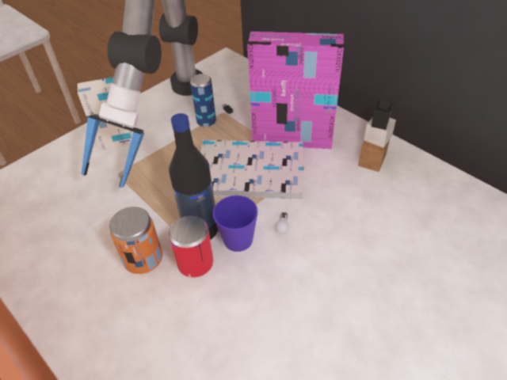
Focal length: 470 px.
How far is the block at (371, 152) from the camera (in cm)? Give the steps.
Actual span ≈ 5.7 cm
Opposite edges: (360, 150), (385, 156)
Span in pixels = √((385 - 360)² + (156 - 150)²) = 26 px
Depth = focal length × actual span / span in pixels = 470 × 5.7 / 26 = 103.0 cm
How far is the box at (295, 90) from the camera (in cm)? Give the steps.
Actual span ≈ 19.6 cm
Opposite edges: (250, 89), (338, 91)
Span in pixels = √((338 - 250)² + (91 - 89)²) = 88 px
Depth = focal length × actual span / span in pixels = 470 × 19.6 / 88 = 104.7 cm
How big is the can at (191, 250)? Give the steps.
Actual span ≈ 12.4 cm
Opposite edges: (185, 216), (197, 276)
Span in pixels = √((197 - 185)² + (276 - 216)²) = 61 px
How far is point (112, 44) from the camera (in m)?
0.907
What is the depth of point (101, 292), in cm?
91.6
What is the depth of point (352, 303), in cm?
88.1
